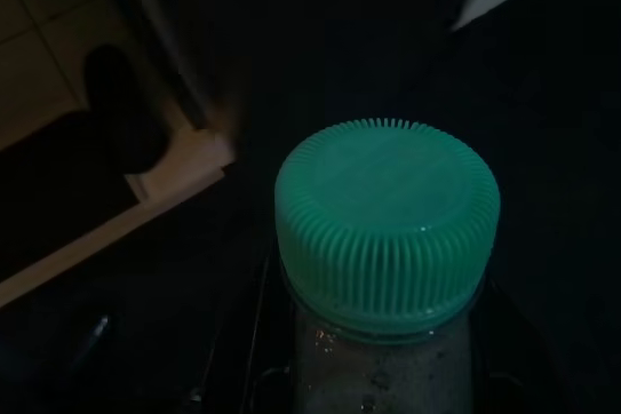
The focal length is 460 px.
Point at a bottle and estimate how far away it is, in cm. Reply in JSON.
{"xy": [381, 376], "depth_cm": 6.7}
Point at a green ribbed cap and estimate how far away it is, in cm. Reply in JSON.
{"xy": [384, 217], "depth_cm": 6.3}
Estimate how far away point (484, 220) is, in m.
0.066
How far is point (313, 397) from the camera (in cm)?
6.9
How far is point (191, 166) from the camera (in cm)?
56.0
